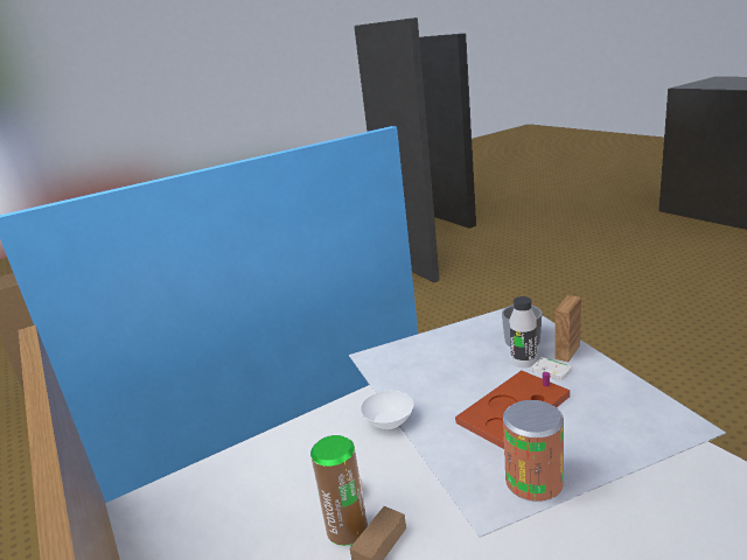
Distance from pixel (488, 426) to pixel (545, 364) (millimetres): 196
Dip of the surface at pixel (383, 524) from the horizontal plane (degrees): 0
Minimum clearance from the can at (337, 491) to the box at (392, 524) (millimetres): 8
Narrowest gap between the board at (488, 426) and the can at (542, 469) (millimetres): 38
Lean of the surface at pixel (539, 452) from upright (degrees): 0
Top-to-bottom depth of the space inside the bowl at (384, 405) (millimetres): 27
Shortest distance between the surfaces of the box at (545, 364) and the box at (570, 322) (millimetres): 19
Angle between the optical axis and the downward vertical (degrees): 67
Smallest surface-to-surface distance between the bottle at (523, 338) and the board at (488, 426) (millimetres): 27
